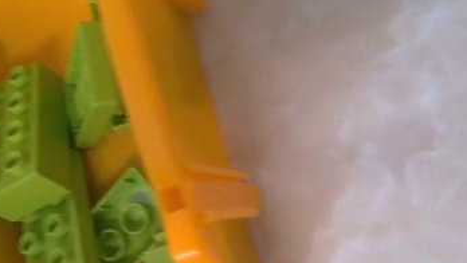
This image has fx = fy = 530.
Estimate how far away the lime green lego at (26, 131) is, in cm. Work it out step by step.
Physical span: about 6.7 cm
Endpoints: (18, 220), (32, 66)
Span in pixels = sqrt((32 - 18)^2 + (220 - 66)^2) = 155 px
Distance from the camera = focal length * physical span / span in pixels = 530 * 6.7 / 155 = 22.9 cm
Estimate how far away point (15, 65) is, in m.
0.260
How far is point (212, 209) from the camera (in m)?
0.157
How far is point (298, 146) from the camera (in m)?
0.216
